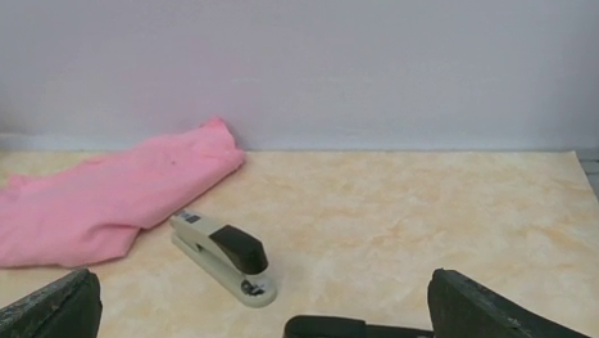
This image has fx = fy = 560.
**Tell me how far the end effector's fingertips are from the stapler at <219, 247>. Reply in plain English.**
Close to 39.2 centimeters.

